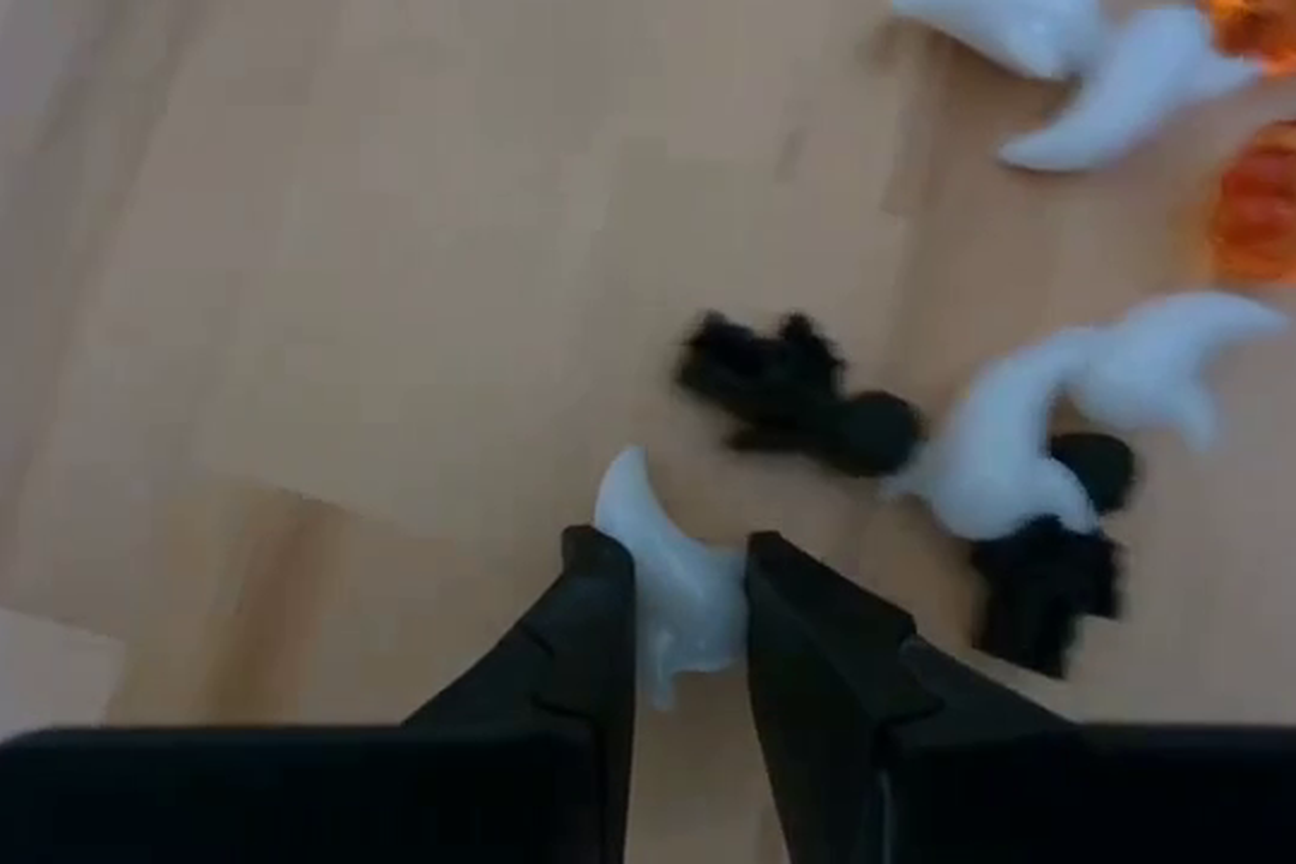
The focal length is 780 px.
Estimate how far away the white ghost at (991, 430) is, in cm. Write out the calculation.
Real size ~ 2.5 cm
Edges: (989, 539), (993, 366)
Size in pixels = sqrt((993 - 989)**2 + (539 - 366)**2) = 173 px
Distance from the camera = focal length * real size / size in pixels = 780 * 2.5 / 173 = 11.3 cm
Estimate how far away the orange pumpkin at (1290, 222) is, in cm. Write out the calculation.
Real size ~ 2.4 cm
Edges: (1290, 121), (1290, 282)
Size in pixels = 282 - 121 = 161 px
Distance from the camera = focal length * real size / size in pixels = 780 * 2.4 / 161 = 11.6 cm
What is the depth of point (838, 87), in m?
0.121
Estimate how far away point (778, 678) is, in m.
0.086
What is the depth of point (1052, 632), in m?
0.107
